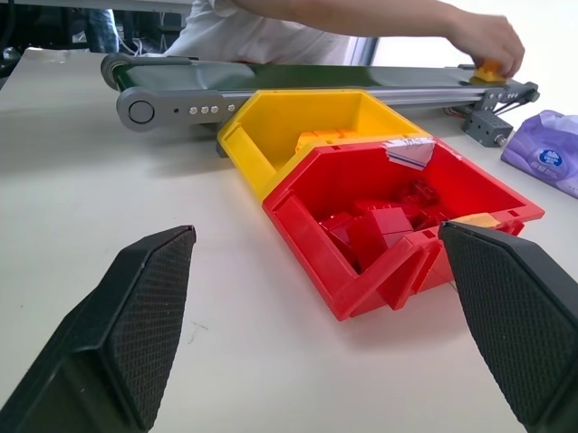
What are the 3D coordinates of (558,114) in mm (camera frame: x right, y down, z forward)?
(378, -143, 507)

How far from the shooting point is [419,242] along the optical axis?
0.207m

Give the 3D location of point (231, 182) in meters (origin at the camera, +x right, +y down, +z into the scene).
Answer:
(-0.056, -0.033, 0.353)

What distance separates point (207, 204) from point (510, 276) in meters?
0.275

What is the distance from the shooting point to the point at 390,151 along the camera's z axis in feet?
1.014

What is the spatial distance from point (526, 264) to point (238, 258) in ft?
0.724

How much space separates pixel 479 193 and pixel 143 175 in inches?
11.87

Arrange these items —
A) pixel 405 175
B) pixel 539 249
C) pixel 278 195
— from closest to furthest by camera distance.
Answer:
pixel 539 249, pixel 278 195, pixel 405 175

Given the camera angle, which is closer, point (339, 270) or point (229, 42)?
point (339, 270)

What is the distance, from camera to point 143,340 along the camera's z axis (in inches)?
2.67

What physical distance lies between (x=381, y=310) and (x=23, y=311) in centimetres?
22.8

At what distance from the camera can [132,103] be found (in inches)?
12.38

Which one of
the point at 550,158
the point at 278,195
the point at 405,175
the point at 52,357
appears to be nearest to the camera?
the point at 52,357

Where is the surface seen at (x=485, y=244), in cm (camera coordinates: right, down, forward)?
(4.5, 0.6, 8.2)

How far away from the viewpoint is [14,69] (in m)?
0.495

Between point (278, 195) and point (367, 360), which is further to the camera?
point (278, 195)

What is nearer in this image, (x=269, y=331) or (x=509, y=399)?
(x=509, y=399)

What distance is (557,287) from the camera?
0.064 m

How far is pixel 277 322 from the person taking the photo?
23.3 centimetres

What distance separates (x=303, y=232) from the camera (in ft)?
0.857

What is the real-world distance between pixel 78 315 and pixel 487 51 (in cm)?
68.6

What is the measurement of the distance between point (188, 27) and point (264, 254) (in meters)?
0.688

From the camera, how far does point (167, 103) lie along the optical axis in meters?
0.327
